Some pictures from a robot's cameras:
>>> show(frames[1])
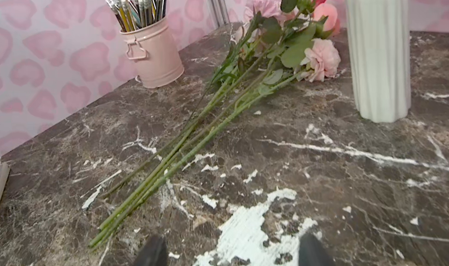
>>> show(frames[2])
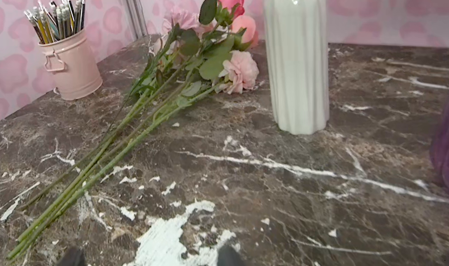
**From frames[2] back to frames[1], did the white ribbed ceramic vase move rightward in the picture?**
yes

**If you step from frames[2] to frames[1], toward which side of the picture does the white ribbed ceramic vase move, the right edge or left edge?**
right edge

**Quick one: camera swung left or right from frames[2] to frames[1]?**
left

